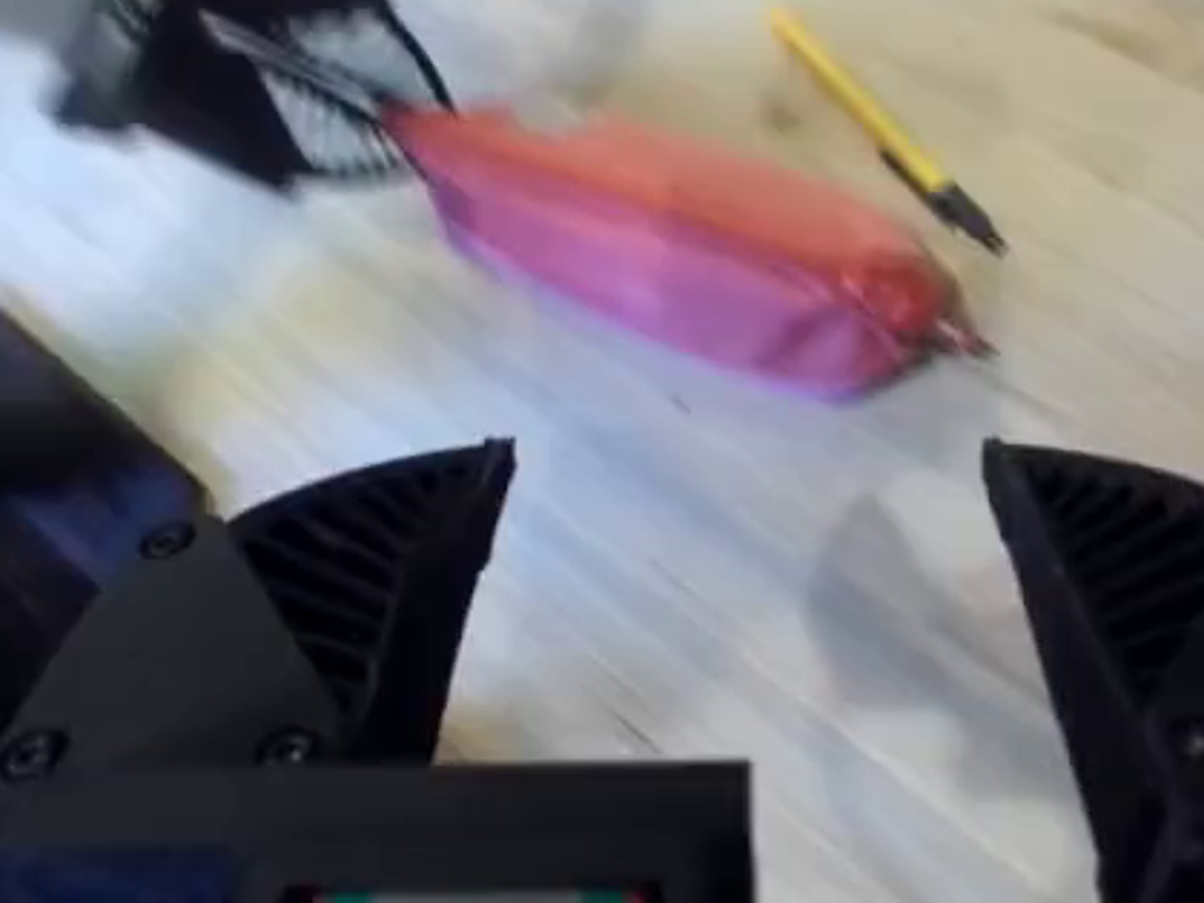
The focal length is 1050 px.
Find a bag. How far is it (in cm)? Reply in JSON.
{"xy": [729, 256], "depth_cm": 36.4}
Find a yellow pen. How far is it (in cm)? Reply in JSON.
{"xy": [907, 159], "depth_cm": 42.1}
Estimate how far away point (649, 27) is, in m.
0.474
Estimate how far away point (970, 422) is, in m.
0.410
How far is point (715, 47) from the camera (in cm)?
46.2
